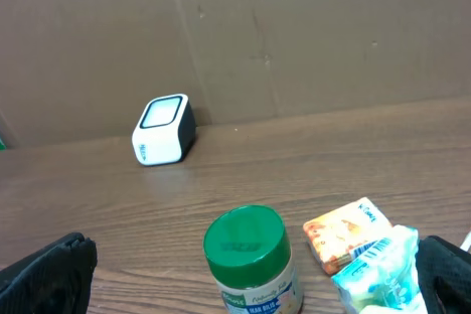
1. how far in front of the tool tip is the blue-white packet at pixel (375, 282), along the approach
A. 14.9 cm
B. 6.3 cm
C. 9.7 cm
C
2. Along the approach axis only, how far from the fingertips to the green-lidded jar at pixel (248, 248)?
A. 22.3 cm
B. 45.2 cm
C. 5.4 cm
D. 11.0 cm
D
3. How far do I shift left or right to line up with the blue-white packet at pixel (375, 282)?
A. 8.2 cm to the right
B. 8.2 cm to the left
A
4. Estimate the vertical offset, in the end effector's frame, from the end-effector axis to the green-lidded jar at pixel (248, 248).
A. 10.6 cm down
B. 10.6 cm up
A
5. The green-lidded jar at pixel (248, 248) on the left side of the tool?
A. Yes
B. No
A
